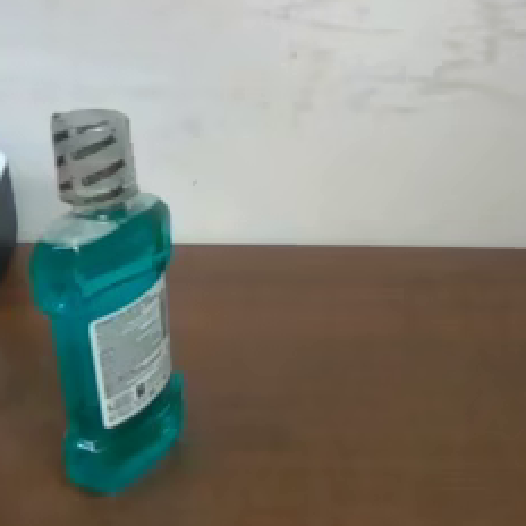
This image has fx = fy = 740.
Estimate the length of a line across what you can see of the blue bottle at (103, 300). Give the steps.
Physical size ≈ 5.8 cm
Opposite edges: (40, 306), (166, 296)
Size in the image = √((166 - 40)² + (306 - 296)²) = 126 px
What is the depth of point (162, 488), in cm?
36.4
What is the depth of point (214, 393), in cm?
43.7
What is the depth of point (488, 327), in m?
0.51
